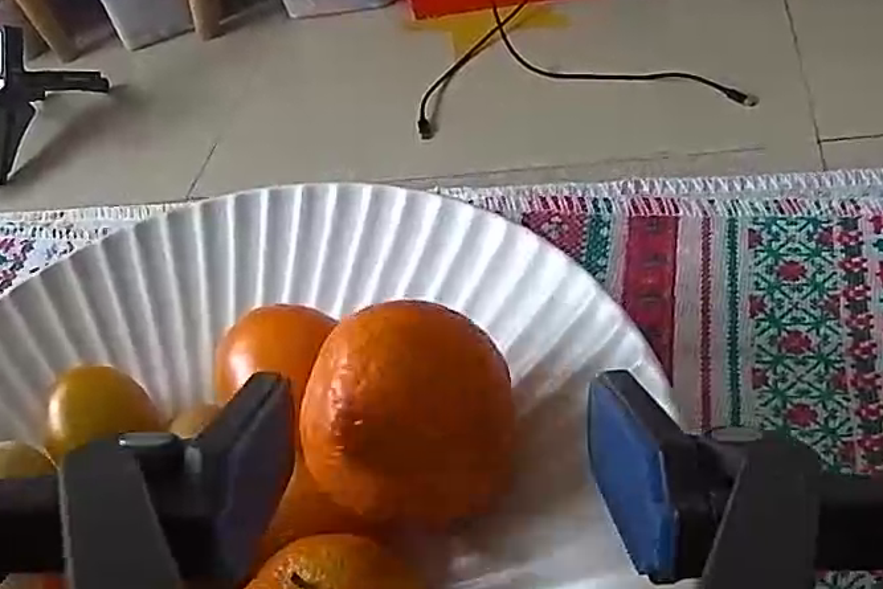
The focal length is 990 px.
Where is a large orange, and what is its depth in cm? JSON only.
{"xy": [407, 409], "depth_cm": 16.4}
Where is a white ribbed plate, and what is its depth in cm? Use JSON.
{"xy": [539, 576], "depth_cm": 16.3}
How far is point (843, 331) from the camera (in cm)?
22.3
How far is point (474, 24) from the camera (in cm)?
106.1
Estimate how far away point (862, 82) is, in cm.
82.8
